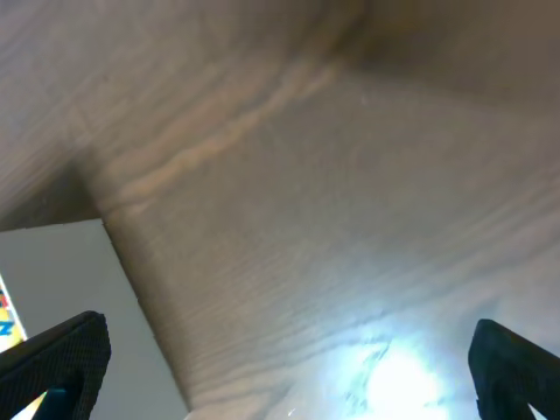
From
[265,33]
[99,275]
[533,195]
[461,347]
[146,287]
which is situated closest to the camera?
[533,195]

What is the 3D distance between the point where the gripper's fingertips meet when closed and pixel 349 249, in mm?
180

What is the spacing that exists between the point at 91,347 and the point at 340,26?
24.8 centimetres

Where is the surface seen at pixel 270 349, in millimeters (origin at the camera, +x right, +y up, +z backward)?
(-8, -108, -294)

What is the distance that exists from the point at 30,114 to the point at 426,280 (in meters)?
0.378

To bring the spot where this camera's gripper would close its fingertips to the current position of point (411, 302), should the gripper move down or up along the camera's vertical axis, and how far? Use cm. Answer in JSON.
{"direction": "down", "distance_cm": 2.9}

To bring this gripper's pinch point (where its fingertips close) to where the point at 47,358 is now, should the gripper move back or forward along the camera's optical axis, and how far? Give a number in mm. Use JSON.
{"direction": "back", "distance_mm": 20}

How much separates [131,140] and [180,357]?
190 mm

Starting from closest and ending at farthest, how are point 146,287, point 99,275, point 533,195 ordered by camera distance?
point 533,195
point 99,275
point 146,287

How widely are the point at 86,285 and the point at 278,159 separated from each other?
176 millimetres

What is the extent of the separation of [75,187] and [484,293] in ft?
1.132

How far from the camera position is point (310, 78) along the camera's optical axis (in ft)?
0.881

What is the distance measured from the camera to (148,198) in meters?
0.321

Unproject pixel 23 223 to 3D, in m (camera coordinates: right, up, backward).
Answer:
(-0.252, -0.013, -0.372)

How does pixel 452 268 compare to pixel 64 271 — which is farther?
pixel 64 271

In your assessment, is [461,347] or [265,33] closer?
[461,347]

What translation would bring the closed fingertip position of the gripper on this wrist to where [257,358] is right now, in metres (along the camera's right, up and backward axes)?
(-0.019, -0.083, -0.204)

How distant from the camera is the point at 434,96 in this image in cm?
24.3

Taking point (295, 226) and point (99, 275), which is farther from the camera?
point (99, 275)

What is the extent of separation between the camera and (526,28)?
0.223 metres

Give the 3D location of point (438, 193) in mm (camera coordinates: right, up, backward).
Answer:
(104, 11, -246)

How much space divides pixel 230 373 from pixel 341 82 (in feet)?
0.792

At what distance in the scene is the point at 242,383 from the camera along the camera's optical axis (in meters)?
0.305

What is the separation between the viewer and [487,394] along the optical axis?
88 mm

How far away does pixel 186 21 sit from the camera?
0.978 ft

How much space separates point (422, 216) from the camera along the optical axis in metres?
0.251

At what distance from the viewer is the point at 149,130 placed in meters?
0.316
